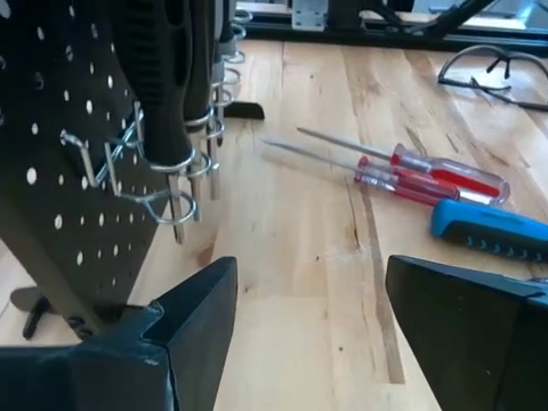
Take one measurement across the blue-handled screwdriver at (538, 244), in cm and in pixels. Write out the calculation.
True size ~ 2.9 cm
Endpoints: (535, 260), (544, 224)
Size in pixels = sqrt((544 - 535)**2 + (260 - 224)**2) = 37 px
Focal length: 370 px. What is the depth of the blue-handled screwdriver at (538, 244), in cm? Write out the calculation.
Distance = focal length * true size / size in pixels = 370 * 2.9 / 37 = 29.0 cm
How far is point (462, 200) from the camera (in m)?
0.325
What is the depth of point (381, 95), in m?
0.480
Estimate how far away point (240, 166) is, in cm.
36.5
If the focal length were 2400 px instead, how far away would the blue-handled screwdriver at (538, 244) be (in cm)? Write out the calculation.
Distance = focal length * true size / size in pixels = 2400 * 2.9 / 37 = 188.1 cm
